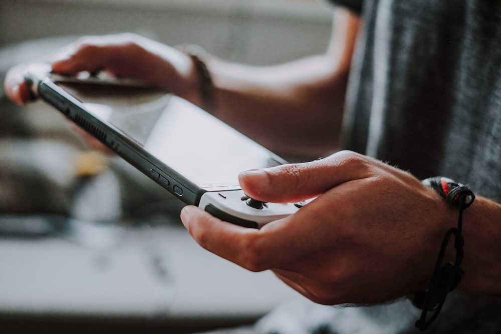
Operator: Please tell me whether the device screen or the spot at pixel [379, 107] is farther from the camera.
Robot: spot at pixel [379, 107]
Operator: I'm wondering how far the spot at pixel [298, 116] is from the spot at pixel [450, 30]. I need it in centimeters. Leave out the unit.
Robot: 15.3
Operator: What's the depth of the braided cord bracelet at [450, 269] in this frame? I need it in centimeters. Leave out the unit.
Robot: 34.3
